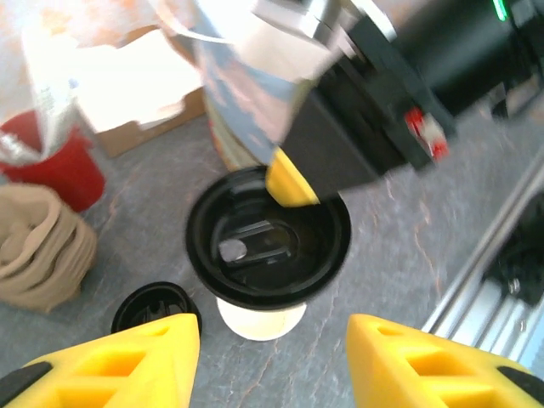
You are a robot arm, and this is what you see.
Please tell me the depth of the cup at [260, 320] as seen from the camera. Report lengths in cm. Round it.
30
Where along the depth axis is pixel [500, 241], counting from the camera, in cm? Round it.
49
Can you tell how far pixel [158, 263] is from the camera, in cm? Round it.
45
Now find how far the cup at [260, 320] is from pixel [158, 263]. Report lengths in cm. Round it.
21
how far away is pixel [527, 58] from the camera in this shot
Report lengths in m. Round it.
0.13
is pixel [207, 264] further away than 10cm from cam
yes
